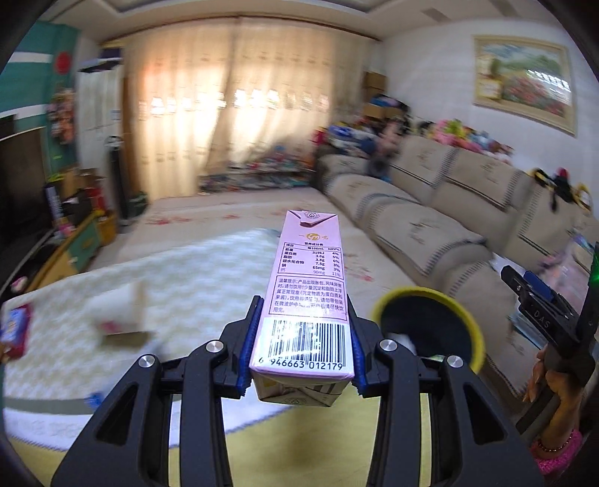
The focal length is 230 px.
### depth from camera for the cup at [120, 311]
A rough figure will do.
About 21cm

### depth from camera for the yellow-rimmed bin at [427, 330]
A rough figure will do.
About 42cm

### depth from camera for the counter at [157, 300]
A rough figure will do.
About 29cm

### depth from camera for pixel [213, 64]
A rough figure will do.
About 184cm

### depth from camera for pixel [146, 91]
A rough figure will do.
About 172cm

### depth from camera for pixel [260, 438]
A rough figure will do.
About 16cm

